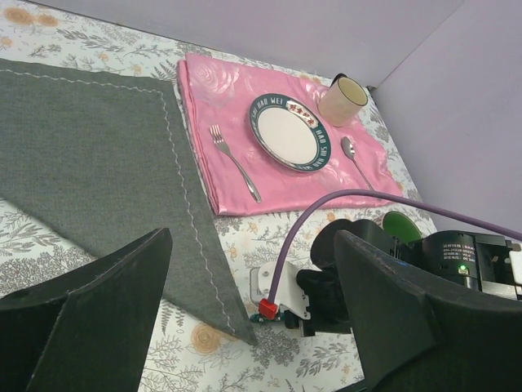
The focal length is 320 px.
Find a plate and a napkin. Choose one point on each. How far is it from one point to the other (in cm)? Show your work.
Plate: at (289, 131), depth ≈ 69.0 cm
Napkin: at (220, 89), depth ≈ 65.4 cm
Difference in the image plane ≈ 16.4 cm
Depth difference = 69.0 - 65.4 = 3.6 cm
Total distance = sqrt(difference in the image plane^2 + depth difference^2) = sqrt(16.4^2 + 3.6^2) = 16.8 cm
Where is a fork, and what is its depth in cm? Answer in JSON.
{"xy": [218, 139], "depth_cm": 58.9}
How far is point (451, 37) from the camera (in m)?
0.811
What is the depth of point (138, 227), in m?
0.449
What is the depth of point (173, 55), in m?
0.651
